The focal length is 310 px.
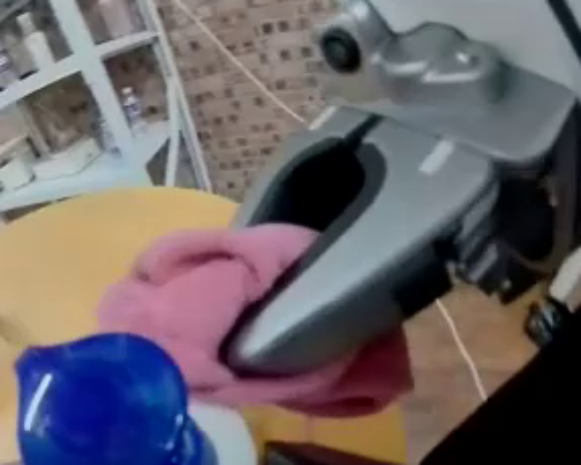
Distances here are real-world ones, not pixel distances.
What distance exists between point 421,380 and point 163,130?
4.448ft

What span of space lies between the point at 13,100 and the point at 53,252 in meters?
0.77

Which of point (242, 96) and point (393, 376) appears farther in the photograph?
point (242, 96)

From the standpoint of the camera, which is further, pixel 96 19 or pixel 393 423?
pixel 96 19

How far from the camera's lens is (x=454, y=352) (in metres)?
1.01

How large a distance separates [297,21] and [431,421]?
143.4cm

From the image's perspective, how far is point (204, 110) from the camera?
137.1 cm

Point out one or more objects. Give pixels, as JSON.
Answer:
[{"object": "cloth", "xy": [212, 297]}]

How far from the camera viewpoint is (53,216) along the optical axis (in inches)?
20.40

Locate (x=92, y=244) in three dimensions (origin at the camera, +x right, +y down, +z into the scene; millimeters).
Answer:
(-313, 9, 424)

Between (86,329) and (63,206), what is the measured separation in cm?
40.6

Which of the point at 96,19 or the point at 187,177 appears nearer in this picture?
the point at 96,19

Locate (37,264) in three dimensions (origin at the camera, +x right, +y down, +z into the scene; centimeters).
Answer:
(-41.1, 3.9, 39.0)

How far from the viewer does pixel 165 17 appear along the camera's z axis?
43.60 inches

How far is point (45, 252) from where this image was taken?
1.364 feet

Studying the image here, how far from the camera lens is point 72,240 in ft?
1.43

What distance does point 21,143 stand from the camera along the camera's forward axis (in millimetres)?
1292

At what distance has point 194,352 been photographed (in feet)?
0.26
